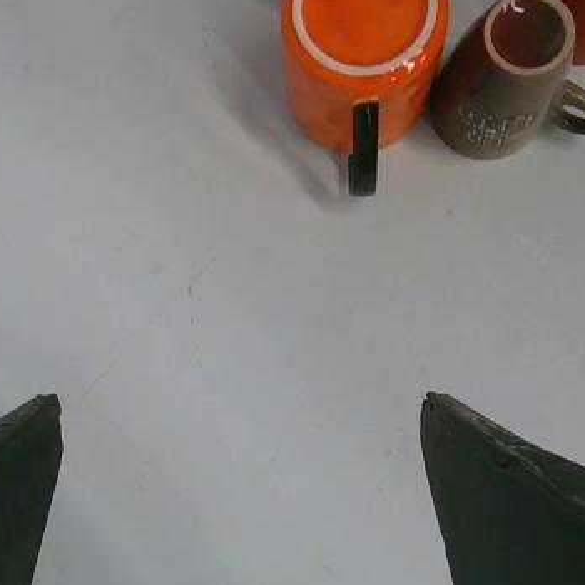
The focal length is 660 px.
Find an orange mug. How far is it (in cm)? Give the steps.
Position in the image: (366, 9)
Opposite edges: (284, 66), (437, 66)
Apparent size = 437 − 284 = 153 px
True size ≈ 7.6 cm
Depth = focal length × true size / apparent size = 660 × 7.6 / 153 = 32.8 cm
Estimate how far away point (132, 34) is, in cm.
42.0
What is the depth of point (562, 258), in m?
0.38
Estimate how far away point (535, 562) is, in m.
0.09
